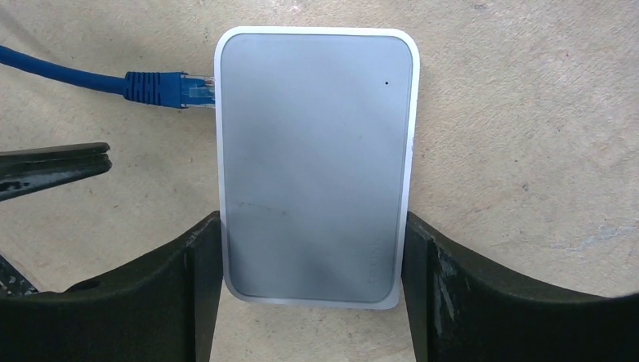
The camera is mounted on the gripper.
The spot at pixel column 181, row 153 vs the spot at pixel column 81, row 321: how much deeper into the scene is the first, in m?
approx. 0.096 m

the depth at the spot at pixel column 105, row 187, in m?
approx. 0.176 m

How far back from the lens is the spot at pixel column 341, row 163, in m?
approx. 0.126 m

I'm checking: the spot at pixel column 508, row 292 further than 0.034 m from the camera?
yep

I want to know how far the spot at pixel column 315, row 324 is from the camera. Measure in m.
approx. 0.173 m

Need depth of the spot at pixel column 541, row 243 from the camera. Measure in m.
approx. 0.146 m

